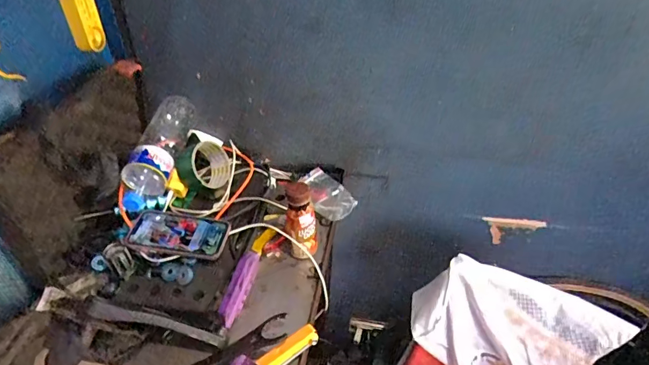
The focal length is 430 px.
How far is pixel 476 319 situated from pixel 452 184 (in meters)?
0.277

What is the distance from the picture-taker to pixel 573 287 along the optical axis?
3.304 feet

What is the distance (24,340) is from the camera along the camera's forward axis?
1.860 feet

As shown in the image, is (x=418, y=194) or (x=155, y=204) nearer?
(x=155, y=204)

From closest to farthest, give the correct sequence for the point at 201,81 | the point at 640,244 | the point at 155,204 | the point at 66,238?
the point at 66,238 < the point at 155,204 < the point at 201,81 < the point at 640,244

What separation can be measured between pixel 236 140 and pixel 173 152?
177 millimetres

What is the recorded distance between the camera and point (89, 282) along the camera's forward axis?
646 millimetres

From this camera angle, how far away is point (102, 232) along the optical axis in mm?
710

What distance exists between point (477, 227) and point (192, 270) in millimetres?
664

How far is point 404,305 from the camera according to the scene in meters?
1.203

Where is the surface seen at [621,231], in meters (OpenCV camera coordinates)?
(0.639, 0.106, 0.914)

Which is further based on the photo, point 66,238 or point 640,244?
point 640,244

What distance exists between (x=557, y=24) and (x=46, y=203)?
70.8 centimetres

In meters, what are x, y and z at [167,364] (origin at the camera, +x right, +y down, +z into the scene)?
(-0.230, 0.267, 0.622)

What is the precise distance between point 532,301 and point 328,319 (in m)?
0.618

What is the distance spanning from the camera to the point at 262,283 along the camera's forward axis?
2.363ft

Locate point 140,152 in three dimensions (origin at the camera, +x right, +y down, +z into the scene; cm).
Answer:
(-31.4, -5.1, 72.6)

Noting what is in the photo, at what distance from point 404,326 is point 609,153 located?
72.0cm

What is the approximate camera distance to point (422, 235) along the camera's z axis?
1.065 meters

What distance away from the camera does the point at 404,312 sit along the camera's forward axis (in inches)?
47.73

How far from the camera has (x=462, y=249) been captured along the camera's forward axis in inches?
42.18

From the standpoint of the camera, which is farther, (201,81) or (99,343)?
(201,81)

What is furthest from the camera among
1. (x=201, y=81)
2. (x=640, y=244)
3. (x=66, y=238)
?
(x=640, y=244)
